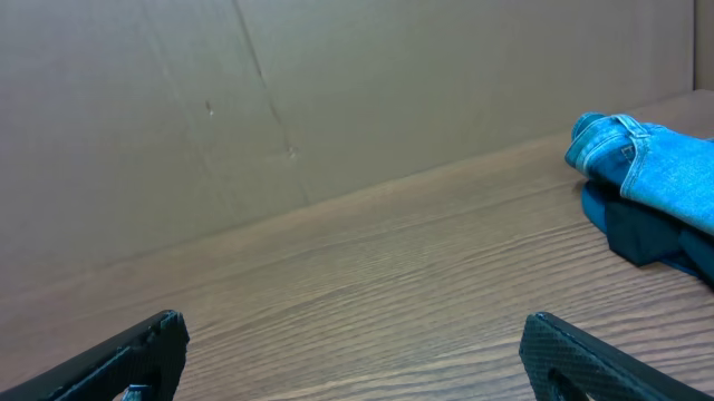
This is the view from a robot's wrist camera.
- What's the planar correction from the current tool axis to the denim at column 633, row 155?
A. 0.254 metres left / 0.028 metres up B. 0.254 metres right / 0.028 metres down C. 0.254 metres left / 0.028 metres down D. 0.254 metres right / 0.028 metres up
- B. 0.254 metres right / 0.028 metres down
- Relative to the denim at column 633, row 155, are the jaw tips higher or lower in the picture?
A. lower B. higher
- A. lower
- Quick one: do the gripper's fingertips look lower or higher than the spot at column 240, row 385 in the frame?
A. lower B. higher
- B. higher
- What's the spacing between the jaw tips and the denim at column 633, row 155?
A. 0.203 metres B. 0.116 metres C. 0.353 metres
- C. 0.353 metres
